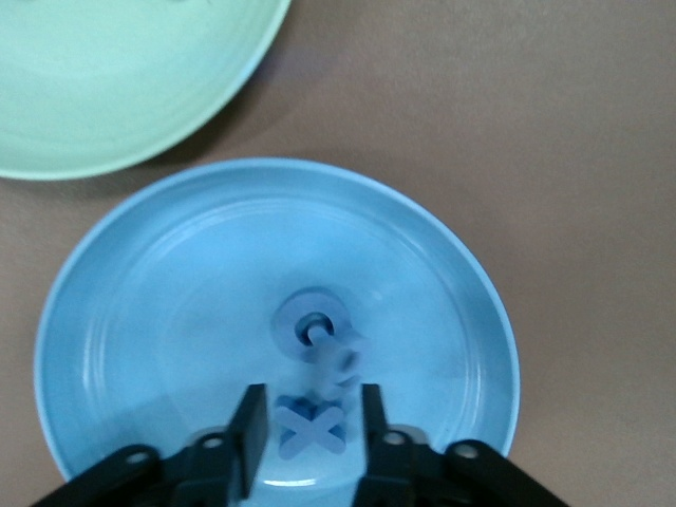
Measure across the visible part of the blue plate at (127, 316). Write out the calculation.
Physical span: about 18.9 cm
Edge pixels: (38, 332), (511, 332)
Span in the image = 511 - 38 = 473 px
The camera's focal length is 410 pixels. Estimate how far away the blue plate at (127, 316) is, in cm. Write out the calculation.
Distance = focal length * physical span / span in the image = 410 * 18.9 / 473 = 16.4 cm
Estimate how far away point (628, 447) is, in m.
0.203
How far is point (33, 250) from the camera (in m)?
0.183
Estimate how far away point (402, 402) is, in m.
0.185
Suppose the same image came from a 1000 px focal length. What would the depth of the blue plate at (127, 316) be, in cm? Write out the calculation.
Distance = focal length * physical span / span in the image = 1000 * 18.9 / 473 = 40.0 cm
